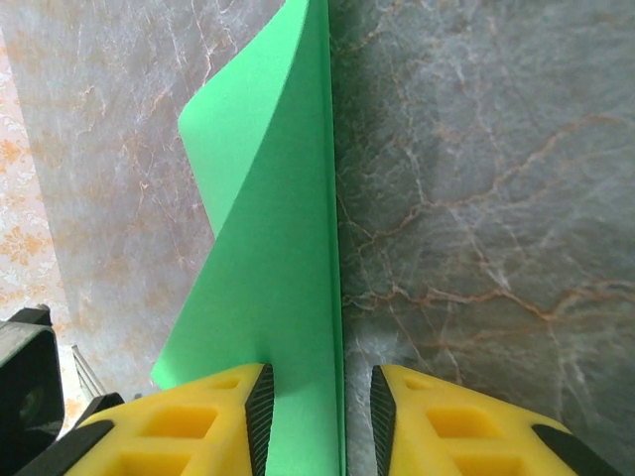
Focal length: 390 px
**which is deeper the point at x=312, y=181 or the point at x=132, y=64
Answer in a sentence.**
Of the point at x=312, y=181 and the point at x=132, y=64, the camera is farther from the point at x=132, y=64.

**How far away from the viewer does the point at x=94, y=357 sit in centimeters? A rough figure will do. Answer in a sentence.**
From the viewpoint of this photo, the point at x=94, y=357 is 48 centimetres away.

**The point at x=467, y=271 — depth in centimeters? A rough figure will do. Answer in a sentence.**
In this image, the depth of the point at x=467, y=271 is roughly 8 centimetres.

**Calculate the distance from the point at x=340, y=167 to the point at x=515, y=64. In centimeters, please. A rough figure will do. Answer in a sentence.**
The 3D distance between the point at x=340, y=167 and the point at x=515, y=64 comes to 4 centimetres.

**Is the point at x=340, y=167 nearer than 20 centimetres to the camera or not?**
yes

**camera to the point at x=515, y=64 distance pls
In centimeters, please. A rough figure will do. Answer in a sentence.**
Relative to the camera, the point at x=515, y=64 sits at a depth of 6 centimetres.

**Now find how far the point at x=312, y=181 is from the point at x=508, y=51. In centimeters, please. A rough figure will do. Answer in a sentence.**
From the point at x=508, y=51 to the point at x=312, y=181 it is 4 centimetres.

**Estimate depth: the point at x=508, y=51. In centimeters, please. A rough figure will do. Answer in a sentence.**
The point at x=508, y=51 is at a depth of 6 centimetres.

